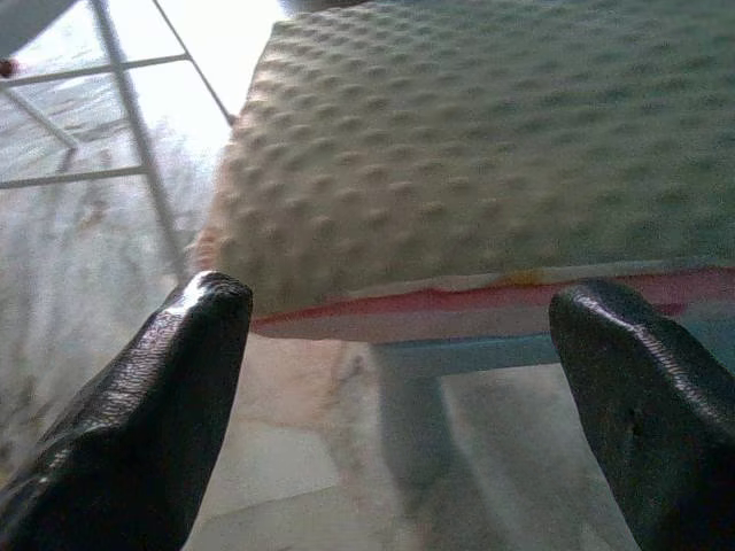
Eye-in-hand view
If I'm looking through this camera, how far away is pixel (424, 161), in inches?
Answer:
9.0 inches.
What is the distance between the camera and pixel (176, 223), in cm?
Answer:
84.8 centimetres.
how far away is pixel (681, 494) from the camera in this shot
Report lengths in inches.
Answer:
2.4 inches.
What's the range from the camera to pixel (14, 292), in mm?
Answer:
818 millimetres.
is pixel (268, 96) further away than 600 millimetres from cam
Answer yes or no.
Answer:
No.
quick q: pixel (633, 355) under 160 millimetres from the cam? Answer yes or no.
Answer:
Yes.
